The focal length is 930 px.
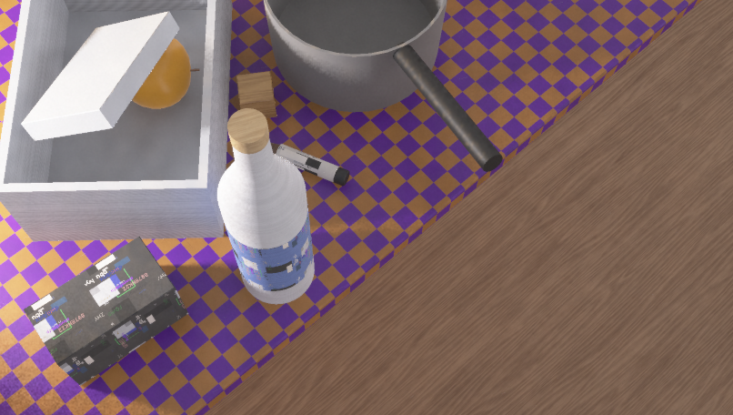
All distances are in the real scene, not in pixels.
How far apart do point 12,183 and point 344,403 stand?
0.888 meters

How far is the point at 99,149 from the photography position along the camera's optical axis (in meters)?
1.022

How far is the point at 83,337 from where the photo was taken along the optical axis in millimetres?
855

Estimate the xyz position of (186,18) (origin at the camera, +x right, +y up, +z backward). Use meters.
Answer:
(-0.212, 0.222, -1.096)

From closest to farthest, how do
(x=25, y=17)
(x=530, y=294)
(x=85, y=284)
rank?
1. (x=85, y=284)
2. (x=25, y=17)
3. (x=530, y=294)

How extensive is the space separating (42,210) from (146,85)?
0.567 ft

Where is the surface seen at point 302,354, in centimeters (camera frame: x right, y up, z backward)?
(-11.6, -26.6, -168.3)

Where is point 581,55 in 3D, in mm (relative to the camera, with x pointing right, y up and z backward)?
(250, 177, -1084)

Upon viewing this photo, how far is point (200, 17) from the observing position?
1097 millimetres

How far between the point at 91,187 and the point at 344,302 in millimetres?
900

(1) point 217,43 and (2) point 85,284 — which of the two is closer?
(2) point 85,284

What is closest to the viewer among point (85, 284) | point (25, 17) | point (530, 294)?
point (85, 284)

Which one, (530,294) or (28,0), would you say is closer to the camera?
(28,0)

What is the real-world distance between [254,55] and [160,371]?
0.380m

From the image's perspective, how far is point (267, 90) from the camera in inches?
39.99

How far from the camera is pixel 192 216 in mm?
932

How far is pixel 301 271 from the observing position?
2.964ft

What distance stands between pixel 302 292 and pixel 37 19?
403mm

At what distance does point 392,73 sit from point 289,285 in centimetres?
25.4

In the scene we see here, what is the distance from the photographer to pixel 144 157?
1.019 meters

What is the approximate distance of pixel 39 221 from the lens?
934mm

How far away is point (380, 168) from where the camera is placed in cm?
102.0
